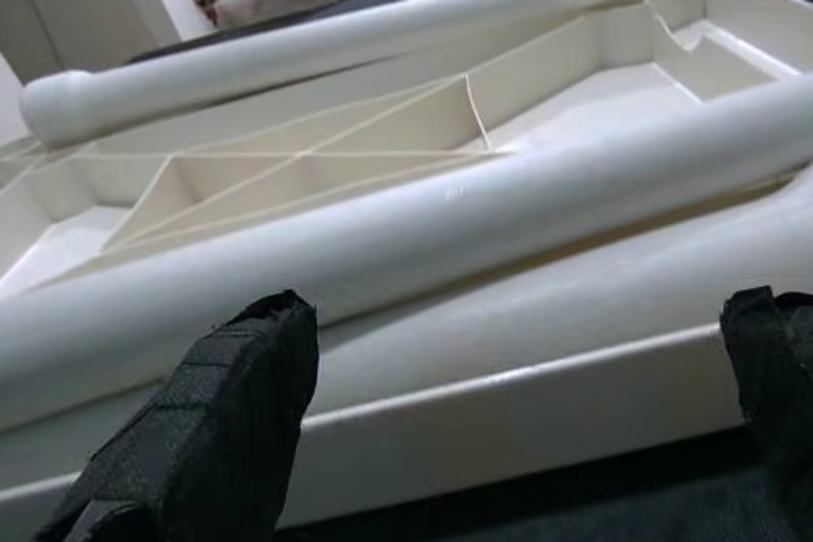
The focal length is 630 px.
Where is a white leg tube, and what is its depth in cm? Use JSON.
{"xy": [348, 246], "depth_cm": 15.1}
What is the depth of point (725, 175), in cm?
15.8
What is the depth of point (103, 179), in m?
0.354
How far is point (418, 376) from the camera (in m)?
0.144
